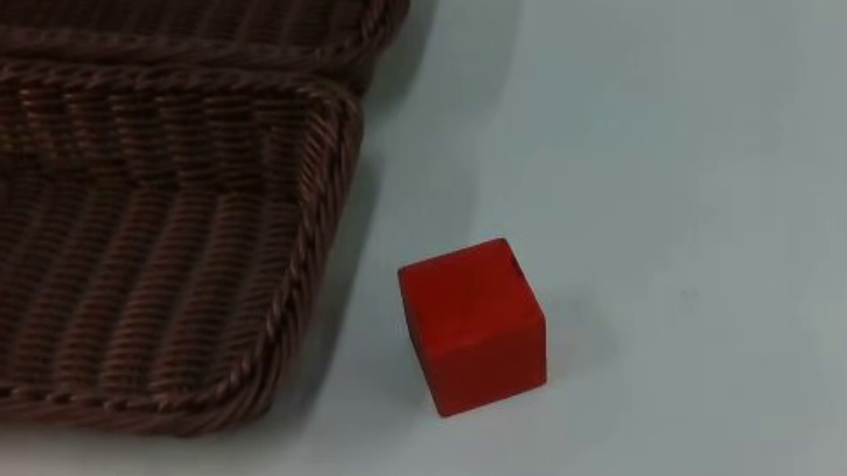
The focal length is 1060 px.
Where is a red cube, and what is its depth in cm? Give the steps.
Location: (475, 326)
Edges: (453, 252), (501, 400)
Span in the image = √((501 - 453)² + (400 - 252)²) = 156 px
Physical span ≈ 6.7 cm
Distance from the camera = focal length × physical span / span in the image = 1060 × 6.7 / 156 = 45.5 cm
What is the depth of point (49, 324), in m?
0.483
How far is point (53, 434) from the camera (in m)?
0.461
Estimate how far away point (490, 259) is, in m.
0.450
